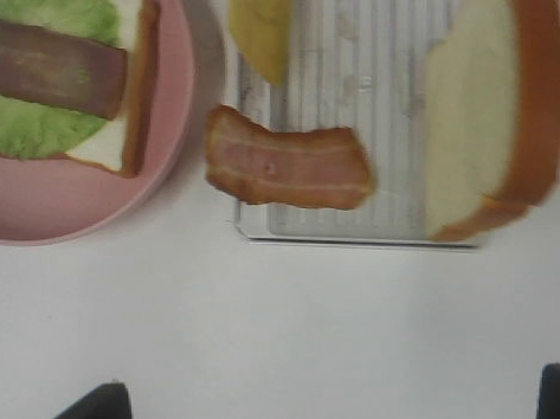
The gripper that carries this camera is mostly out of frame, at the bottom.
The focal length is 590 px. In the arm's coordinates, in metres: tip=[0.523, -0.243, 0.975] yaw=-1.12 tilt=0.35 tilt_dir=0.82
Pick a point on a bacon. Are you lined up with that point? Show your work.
Bacon: at (290, 172)
Spot straight below the gripper: (365, 300)
Offset right in the image ≈ -0.044 m
Offset up in the image ≈ 0.076 m
Image right, in the arm's axes = (cos(yaw), sin(yaw)) = (cos(-1.12), sin(-1.12)) = (0.436, -0.900)
Image up, in the arm's axes = (-sin(yaw), cos(yaw)) = (0.900, 0.436)
Move = offset right · image right + offset up · image up = -0.044 · (0.436, -0.900) + 0.076 · (0.900, 0.436) = (0.049, 0.073) m
New position = tip + move = (0.523, -0.243) + (0.049, 0.073) = (0.572, -0.170) m
Length of the move = √(0.049² + 0.073²) = 0.088 m
Lined up (within 0.02 m)? 0.088 ≥ 0.02, so no
